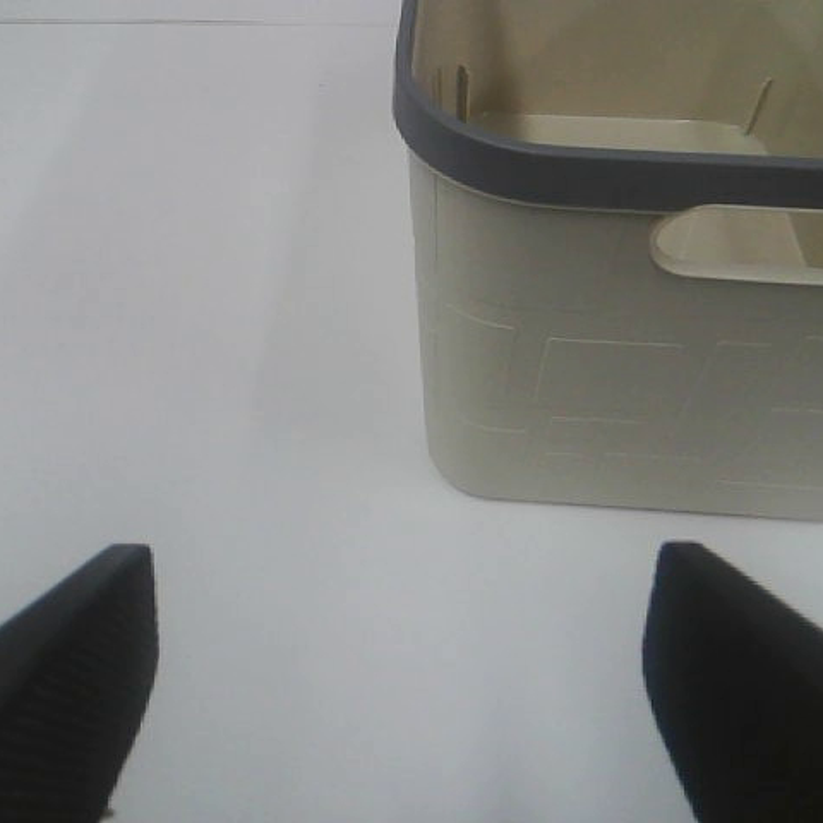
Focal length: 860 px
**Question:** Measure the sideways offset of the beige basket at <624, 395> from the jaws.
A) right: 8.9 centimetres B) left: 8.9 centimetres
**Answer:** A

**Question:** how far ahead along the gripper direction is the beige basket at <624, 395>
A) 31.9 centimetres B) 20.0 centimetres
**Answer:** B

